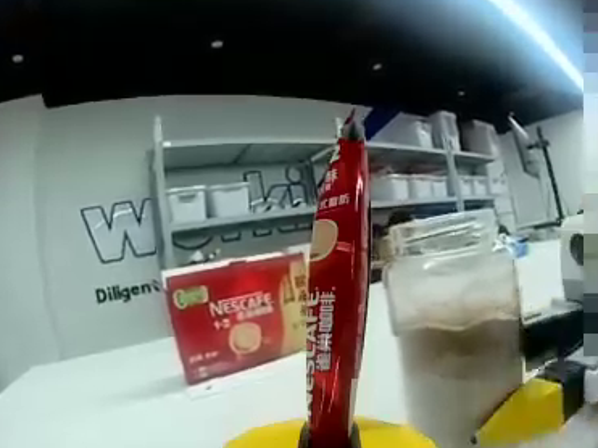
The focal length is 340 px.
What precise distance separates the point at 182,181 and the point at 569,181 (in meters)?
4.86

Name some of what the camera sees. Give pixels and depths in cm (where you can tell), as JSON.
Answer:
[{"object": "red Nescafe box", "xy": [231, 310], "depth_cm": 51.4}, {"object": "red coffee stick pouch", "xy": [339, 308], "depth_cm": 9.1}, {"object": "glass jar", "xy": [456, 355]}, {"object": "white table", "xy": [45, 437]}]

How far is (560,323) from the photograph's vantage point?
17.1 cm

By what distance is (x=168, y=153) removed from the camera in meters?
2.22

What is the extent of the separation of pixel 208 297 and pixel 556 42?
390.4 centimetres

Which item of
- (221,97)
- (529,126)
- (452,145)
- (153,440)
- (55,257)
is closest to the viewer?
(153,440)

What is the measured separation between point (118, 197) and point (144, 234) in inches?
14.73

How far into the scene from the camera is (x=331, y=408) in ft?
0.27

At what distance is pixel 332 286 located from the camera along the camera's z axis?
0.09 meters

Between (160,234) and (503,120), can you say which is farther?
(503,120)

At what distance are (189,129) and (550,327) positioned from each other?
9.898 feet

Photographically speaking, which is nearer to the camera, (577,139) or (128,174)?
(128,174)

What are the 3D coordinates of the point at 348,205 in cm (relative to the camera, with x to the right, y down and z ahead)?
(1.5, -0.6, 10.2)

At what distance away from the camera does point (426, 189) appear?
129.17 inches

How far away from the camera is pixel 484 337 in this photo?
129mm

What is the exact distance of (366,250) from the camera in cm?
9.9

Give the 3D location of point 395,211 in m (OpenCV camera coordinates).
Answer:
(0.964, -0.131, 3.313)

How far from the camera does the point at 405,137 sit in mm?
3580
